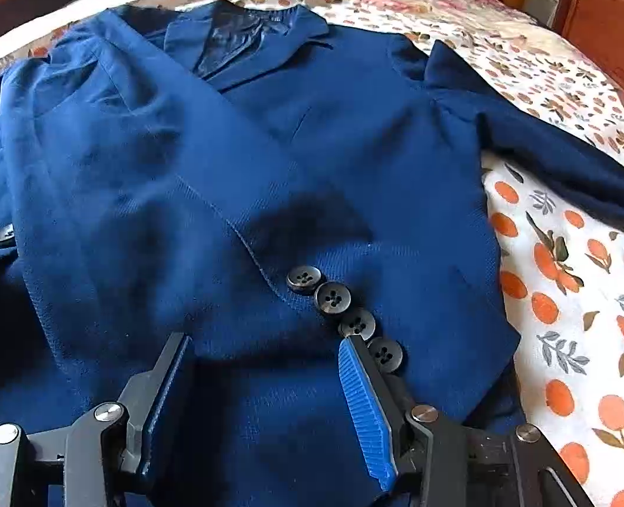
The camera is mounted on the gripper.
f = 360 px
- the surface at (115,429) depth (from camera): 6.5 centimetres.
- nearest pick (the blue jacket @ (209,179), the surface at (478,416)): The surface at (478,416).
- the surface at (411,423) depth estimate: 7.6 centimetres.
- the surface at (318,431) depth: 10.3 centimetres.
